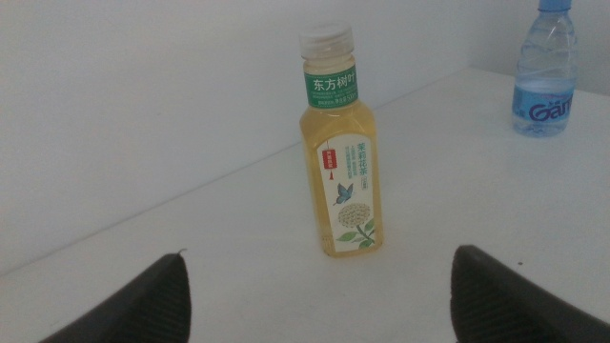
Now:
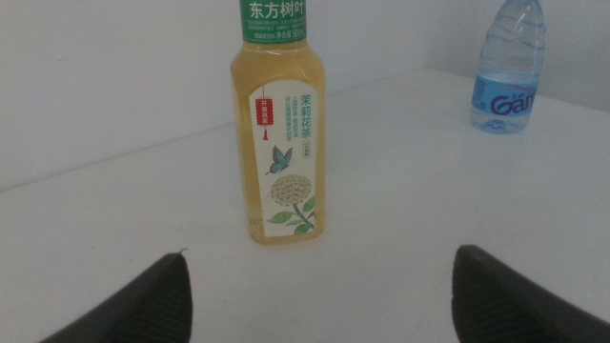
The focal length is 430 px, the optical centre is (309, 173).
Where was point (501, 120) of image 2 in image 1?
[541, 125]
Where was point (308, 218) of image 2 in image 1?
[369, 235]
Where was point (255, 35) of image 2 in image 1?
[319, 102]
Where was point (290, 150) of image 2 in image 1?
[351, 185]
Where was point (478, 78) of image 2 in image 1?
[516, 88]
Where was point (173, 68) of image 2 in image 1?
[244, 106]
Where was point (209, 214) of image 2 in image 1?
[287, 233]
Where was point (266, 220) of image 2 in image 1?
[335, 239]
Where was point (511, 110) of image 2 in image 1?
[549, 116]
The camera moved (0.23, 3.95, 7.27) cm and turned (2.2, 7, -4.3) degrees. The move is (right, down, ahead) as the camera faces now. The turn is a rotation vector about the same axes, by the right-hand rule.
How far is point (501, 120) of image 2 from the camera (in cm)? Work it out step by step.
In image 1: (541, 125)
Lens distortion: small
Corrected for the turn = (541, 125) rotated by (-2.2, -7, 4.3) degrees = (479, 158)
Parallax in y = 158 − 120 = 38 px
Pixels from centre = 158 − 173 = -15 px
Depth = (focal length × move down − pixels from centre × move ahead) / parallax = (430 × 3.95 − (-15) × 7.27) / 38 = (1698.5 − (-109.05)) / 38 = 1807.55 / 38 = 47.6 cm
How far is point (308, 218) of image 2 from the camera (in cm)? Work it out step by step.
In image 1: (369, 235)
Lens distortion: small
Corrected for the turn = (369, 235) rotated by (-2.2, -7, 4.3) degrees = (311, 254)
Parallax in y = 254 − 218 = 36 px
Pixels from centre = 254 − 173 = 81 px
Depth = (focal length × move down − pixels from centre × move ahead) / parallax = (430 × 3.95 − 81 × 7.27) / 36 = (1698.5 − 588.87) / 36 = 1109.63 / 36 = 30.8 cm
